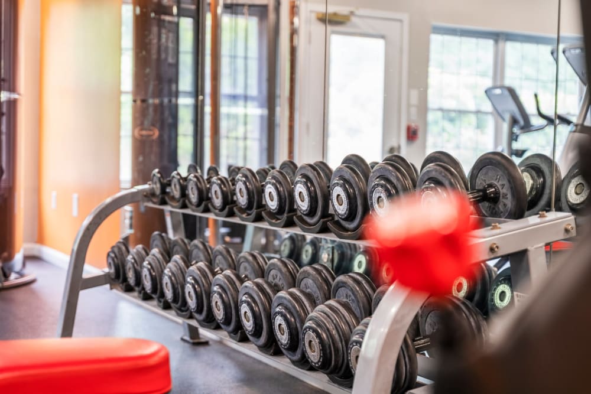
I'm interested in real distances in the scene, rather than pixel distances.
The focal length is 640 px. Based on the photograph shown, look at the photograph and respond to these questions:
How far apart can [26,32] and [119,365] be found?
5.12 metres

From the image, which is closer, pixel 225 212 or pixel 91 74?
pixel 225 212

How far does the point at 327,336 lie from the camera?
1.91 m

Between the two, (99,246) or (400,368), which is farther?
(99,246)

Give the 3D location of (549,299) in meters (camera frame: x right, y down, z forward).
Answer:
(0.16, 0.06, 0.39)

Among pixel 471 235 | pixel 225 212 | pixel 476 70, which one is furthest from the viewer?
pixel 476 70

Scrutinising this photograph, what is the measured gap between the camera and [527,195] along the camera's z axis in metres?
1.89

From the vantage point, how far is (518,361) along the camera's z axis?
0.40 meters

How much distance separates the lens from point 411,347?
1749 mm

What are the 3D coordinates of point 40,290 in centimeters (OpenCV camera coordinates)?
(-184, 68, 459)

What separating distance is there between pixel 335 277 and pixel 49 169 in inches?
168

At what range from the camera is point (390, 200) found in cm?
174

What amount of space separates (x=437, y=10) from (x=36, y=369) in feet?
7.98

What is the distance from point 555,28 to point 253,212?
130cm

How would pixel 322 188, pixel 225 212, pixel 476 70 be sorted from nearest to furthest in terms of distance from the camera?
pixel 322 188
pixel 225 212
pixel 476 70

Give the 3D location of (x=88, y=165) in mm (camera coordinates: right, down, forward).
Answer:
(-1661, -251, 5102)

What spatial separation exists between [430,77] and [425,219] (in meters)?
2.60

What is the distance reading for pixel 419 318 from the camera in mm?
1956

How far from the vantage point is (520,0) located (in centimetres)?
279

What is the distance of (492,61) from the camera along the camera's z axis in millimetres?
3035

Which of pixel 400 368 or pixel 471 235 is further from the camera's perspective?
pixel 400 368

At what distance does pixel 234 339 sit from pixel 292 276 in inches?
13.3

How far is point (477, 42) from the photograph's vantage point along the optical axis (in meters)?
2.96
